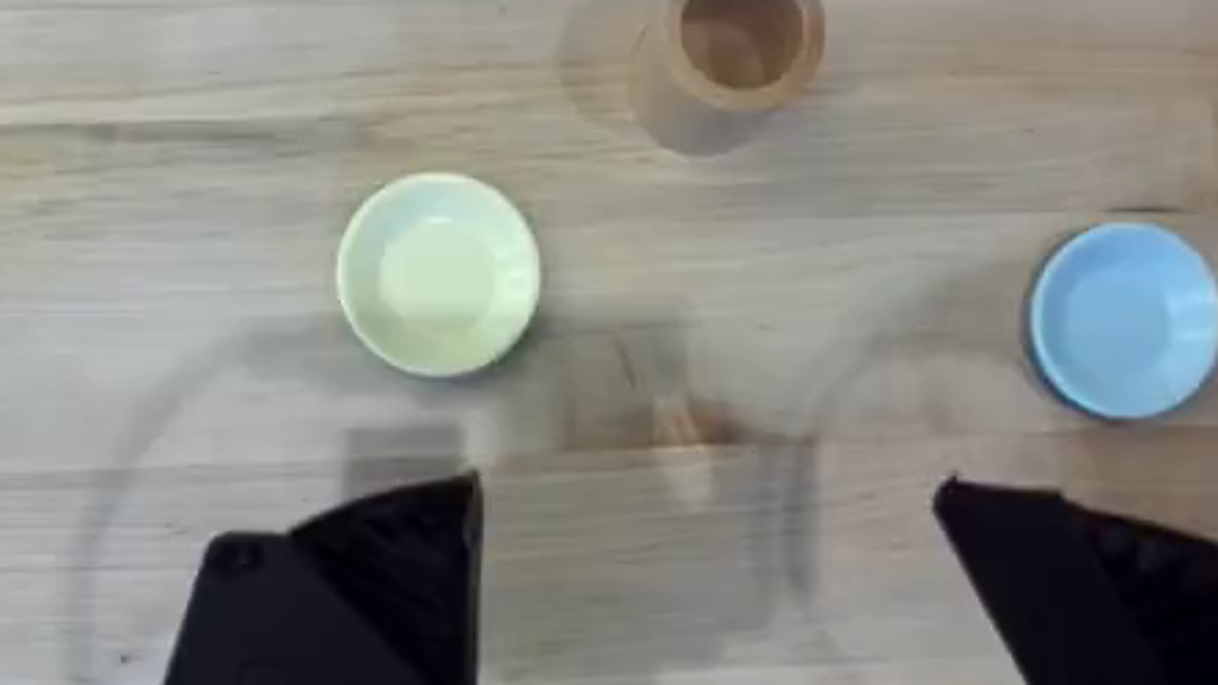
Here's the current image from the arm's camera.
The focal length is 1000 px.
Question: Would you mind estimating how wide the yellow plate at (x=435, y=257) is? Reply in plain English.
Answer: Close to 7.9 cm.

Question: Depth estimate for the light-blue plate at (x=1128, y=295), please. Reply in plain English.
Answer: Depth: 41.1 cm.

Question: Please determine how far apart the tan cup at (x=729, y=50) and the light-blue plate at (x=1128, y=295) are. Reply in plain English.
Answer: Just about 19.3 cm.

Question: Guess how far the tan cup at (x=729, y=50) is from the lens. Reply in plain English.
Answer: The tan cup at (x=729, y=50) sits about 39.5 cm away.

